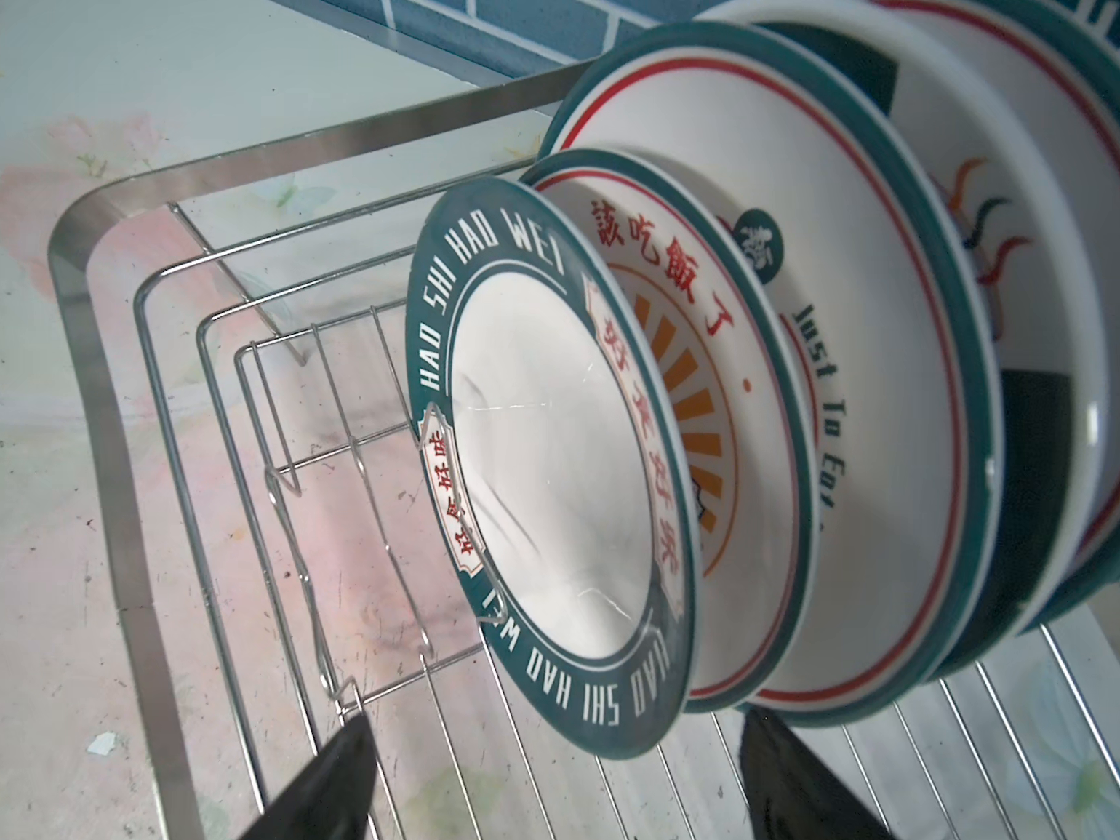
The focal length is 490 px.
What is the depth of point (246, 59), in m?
0.310
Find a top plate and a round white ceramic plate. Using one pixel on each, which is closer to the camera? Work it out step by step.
Top plate: pixel (557, 474), depth ≈ 16.6 cm
Round white ceramic plate: pixel (732, 374), depth ≈ 11.8 cm
Comparison: 11.8 < 16.6
Closer to the camera: round white ceramic plate
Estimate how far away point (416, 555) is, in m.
0.266
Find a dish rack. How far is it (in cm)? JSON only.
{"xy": [688, 768], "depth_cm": 25.9}
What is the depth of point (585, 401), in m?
0.142
